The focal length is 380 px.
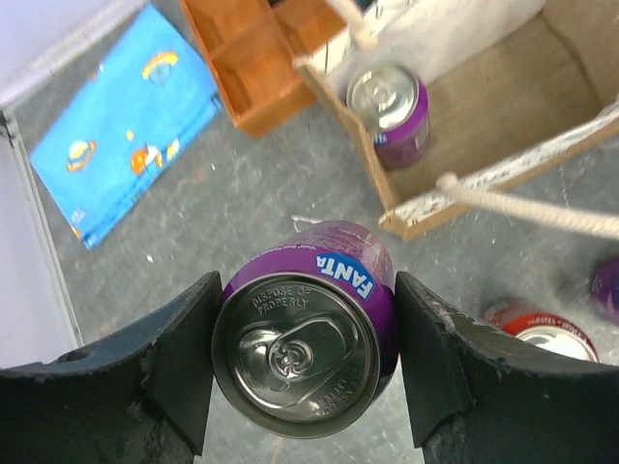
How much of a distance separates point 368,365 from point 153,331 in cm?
6.1

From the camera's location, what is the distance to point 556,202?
34.0 cm

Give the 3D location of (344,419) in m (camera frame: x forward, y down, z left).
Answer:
(0.116, 0.058, -0.009)

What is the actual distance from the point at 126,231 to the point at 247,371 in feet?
1.45

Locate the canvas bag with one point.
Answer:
(484,188)

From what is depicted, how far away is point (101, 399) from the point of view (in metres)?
0.06

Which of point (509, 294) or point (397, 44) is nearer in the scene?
point (397, 44)

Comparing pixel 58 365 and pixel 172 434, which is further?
pixel 172 434

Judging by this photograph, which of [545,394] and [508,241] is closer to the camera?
[545,394]

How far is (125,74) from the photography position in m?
0.50

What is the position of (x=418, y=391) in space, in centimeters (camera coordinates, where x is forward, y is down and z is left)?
(11.0, 4.7, -3.0)

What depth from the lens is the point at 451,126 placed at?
1.216ft

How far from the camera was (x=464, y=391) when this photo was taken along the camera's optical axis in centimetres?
7.6

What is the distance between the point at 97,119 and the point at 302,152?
302mm

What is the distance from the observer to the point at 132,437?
0.228 ft

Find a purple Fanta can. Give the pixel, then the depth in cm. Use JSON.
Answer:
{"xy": [319, 319], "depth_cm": 11.2}

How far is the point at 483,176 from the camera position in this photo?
8.90 inches

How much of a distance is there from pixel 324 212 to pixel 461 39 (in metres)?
0.21

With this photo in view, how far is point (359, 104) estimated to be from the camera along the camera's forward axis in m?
0.28
